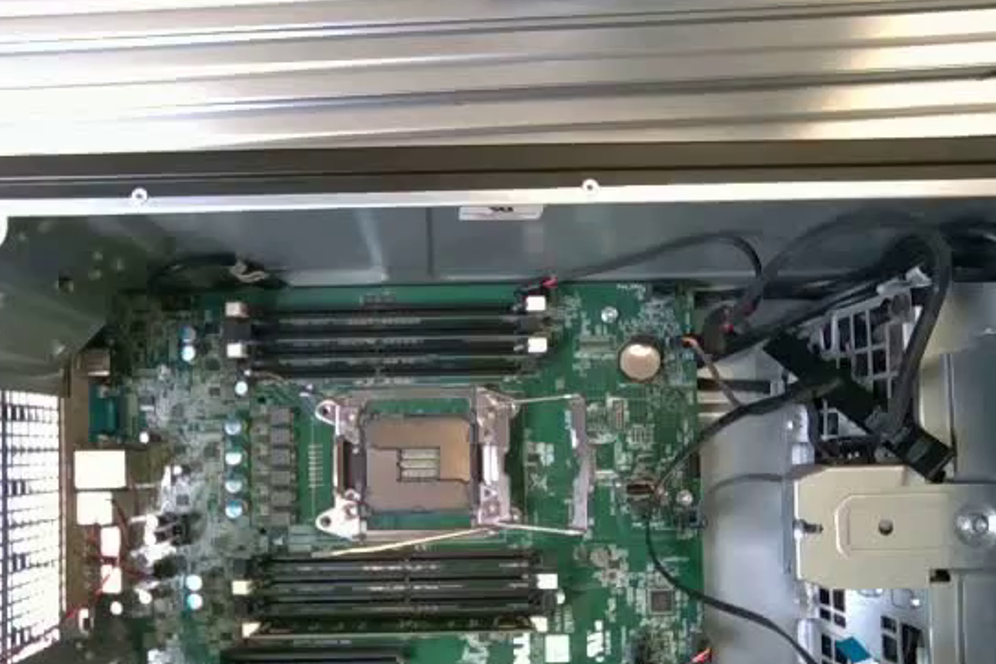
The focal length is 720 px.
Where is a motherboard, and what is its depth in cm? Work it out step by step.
Location: (389, 490)
Edges: (121, 559), (697, 516)
Apparent size = sqrt((697 - 121)^2 + (559 - 516)^2) = 578 px
Physical size: about 29.0 cm
Depth = focal length * physical size / apparent size = 720 * 29.0 / 578 = 36.1 cm
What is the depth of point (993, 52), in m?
0.396
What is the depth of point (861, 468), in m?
0.284
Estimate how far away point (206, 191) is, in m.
0.220
